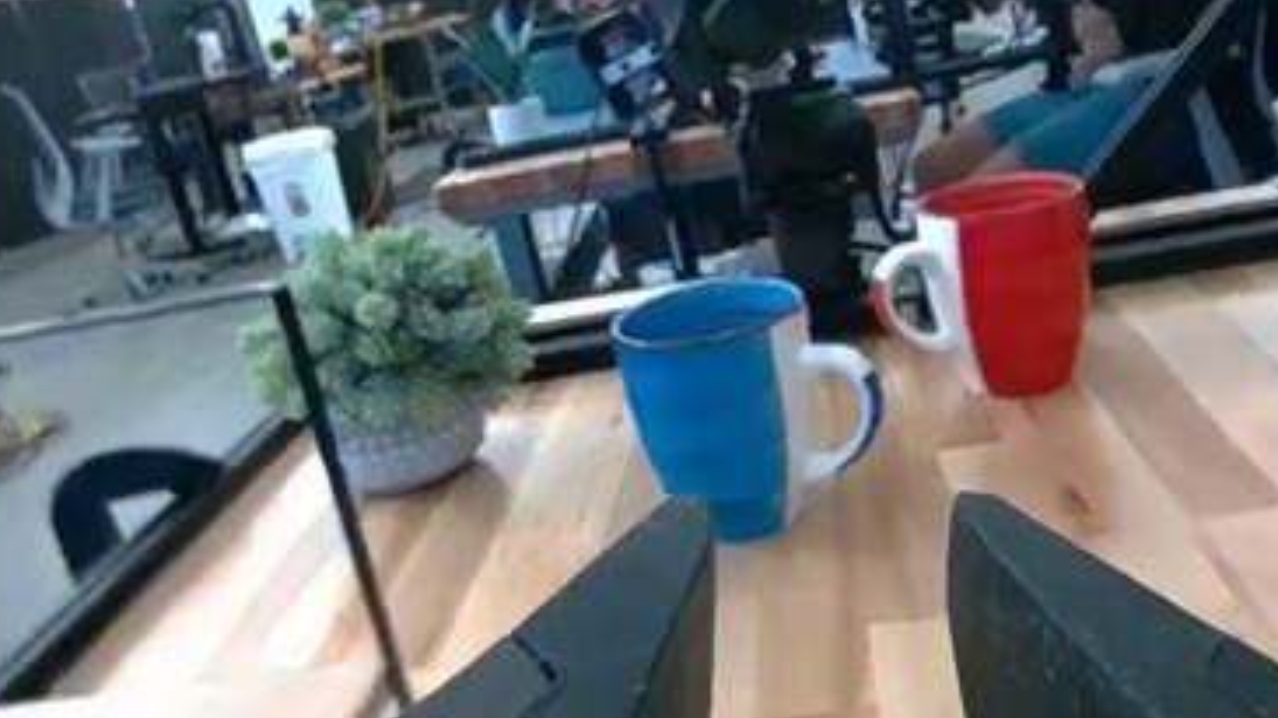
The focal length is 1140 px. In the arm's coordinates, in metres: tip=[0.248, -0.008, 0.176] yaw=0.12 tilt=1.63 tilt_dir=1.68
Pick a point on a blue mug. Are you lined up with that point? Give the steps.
Blue mug: pixel (723, 369)
Going straight down, the gripper lands: below the picture
Gap right in the picture ≈ -0.036 m
Gap up in the picture ≈ 0.350 m
Picture right, in the arm's axes = (cos(yaw), sin(yaw)) = (cos(0.12), sin(0.12)) = (0.993, 0.120)
Picture up, in the arm's axes = (-sin(yaw), cos(yaw)) = (-0.120, 0.993)
Move = gap right · picture right + gap up · picture up = -0.036 · (0.993, 0.120) + 0.350 · (-0.120, 0.993) = (-0.078, 0.343) m
Goal = tip + move = (0.248, -0.008) + (-0.078, 0.343) = (0.170, 0.335) m
Length of the move = √((-0.078)² + 0.343²) = 0.352 m
Lined up (within 0.02 m)? 0.352 ≥ 0.02, so no
